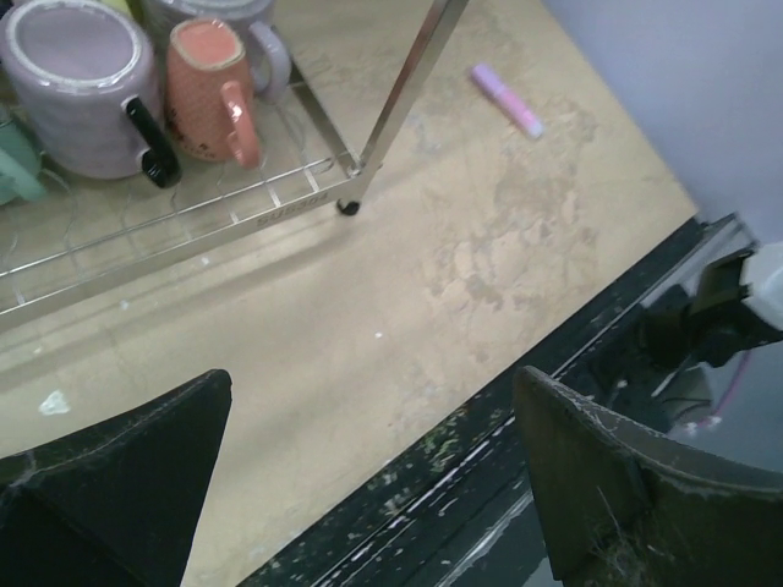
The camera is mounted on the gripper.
- fingertip distance (the cup at <273, 54>): 31.1 centimeters
- fingertip distance (the mug at <77, 60>): 29.1 centimeters
